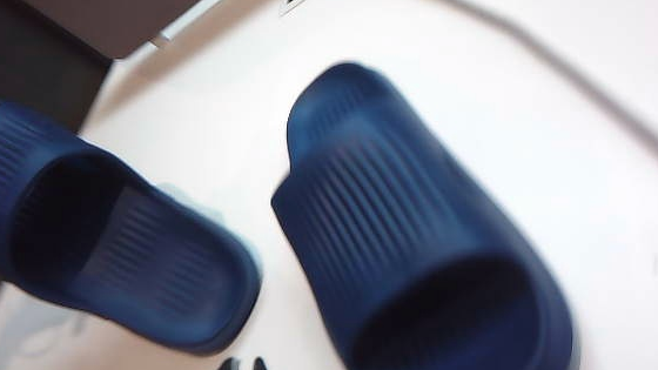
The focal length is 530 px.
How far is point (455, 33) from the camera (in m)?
0.378
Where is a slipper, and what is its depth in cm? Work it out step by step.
Pixel: (445, 316)
Endpoints: (326, 324), (490, 201)
Span in the image = sqrt((490 - 326)**2 + (324 - 201)**2) = 205 px
True span ~ 10.0 cm
Depth = focal length * true span / span in the image = 530 * 10.0 / 205 = 25.9 cm
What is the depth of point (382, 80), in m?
0.362
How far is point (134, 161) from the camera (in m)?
0.698
